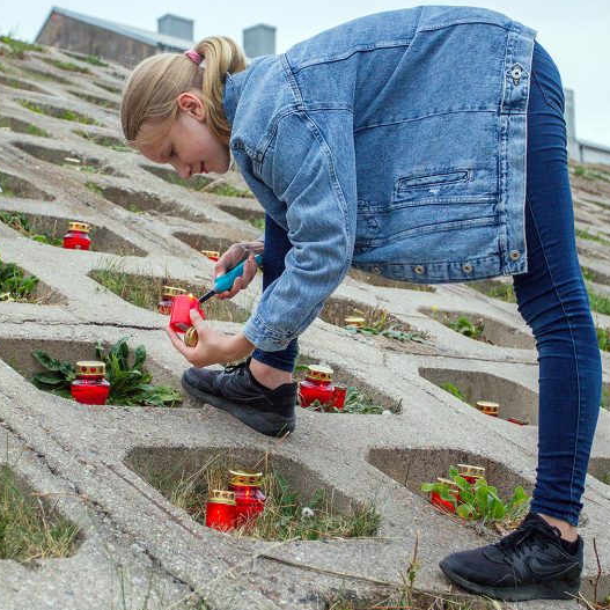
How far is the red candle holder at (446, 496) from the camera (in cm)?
250.4
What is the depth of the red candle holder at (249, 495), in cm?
228.1
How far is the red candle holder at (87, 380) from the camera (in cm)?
265.6
